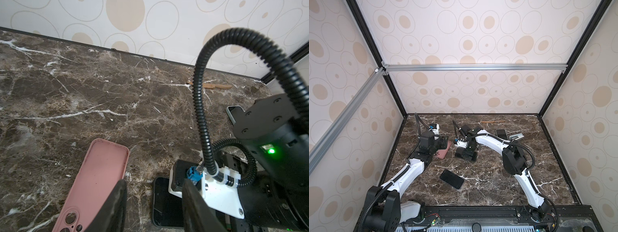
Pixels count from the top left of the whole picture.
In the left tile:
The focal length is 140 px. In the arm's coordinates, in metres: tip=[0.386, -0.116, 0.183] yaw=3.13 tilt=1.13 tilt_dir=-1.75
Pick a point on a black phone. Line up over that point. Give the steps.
Black phone: at (166, 201)
Spot straight below the gripper: (117, 206)
Error right in the picture ≈ 0.089 m
Error up in the picture ≈ 0.008 m
Picture right, in the arm's axes = (cos(yaw), sin(yaw)) = (cos(3.13), sin(3.13)) = (-1.000, 0.012)
Picture up, in the arm's axes = (-sin(yaw), cos(yaw)) = (-0.012, -1.000)
Move = error right × picture right + error up × picture up = 0.089 × (-1.000, 0.012) + 0.008 × (-0.012, -1.000) = (-0.089, -0.007) m
Target = tip + move = (0.386, -0.116) + (-0.089, -0.007) = (0.297, -0.123) m
Distance to move = √((-0.089)² + (-0.007)²) = 0.089 m
Already lined up (within 0.02 m)? 0.089 ≥ 0.02, so no
